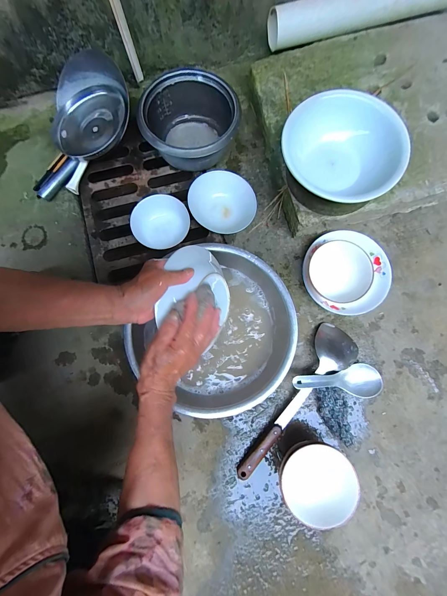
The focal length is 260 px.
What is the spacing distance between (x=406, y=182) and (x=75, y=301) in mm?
667

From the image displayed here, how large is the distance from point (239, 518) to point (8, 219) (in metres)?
0.83

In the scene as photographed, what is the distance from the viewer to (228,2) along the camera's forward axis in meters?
0.57

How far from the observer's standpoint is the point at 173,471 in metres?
0.31

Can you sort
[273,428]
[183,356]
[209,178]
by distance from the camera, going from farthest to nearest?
[209,178], [273,428], [183,356]

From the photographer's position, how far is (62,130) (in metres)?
0.62

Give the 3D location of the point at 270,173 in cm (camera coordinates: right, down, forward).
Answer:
(11.8, -31.3, 64.4)

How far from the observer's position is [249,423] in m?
0.53

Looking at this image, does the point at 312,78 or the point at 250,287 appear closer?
the point at 250,287

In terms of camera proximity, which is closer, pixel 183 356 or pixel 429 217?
pixel 183 356

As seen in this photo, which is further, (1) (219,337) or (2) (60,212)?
(2) (60,212)

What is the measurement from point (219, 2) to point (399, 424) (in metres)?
0.99

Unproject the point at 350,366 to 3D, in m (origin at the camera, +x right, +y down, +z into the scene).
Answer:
(0.264, 0.144, 0.536)

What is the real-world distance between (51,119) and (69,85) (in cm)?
10.0

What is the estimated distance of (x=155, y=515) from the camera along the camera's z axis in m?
0.27

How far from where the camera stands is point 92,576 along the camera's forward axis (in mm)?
232

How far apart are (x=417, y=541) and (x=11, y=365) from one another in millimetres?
872

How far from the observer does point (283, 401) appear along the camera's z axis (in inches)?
21.00

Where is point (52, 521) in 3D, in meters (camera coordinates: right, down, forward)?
(-0.150, 0.197, 0.226)

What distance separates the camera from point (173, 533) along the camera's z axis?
269mm

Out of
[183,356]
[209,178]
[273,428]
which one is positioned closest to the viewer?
[183,356]

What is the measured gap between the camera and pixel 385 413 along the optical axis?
53.3 cm

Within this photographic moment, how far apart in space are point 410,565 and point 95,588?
58.8 cm
